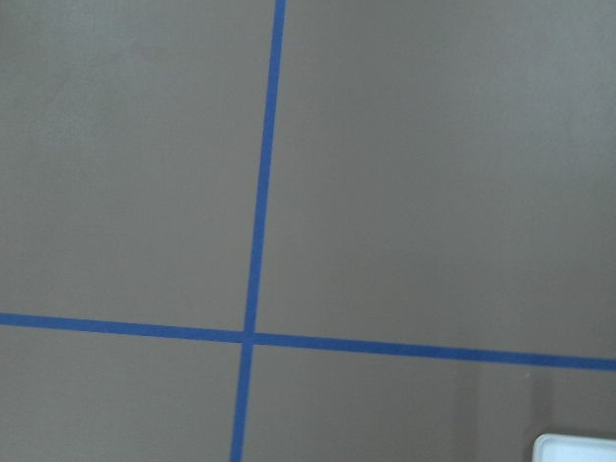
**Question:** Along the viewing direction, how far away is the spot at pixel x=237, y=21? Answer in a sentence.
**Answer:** It's about 433mm away.

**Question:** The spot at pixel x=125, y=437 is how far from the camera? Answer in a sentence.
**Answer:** I'd say 384mm.

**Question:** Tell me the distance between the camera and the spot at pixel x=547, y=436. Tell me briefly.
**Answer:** Estimated at 382mm.

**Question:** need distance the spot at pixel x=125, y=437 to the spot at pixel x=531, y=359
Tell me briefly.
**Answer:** Close to 355mm.

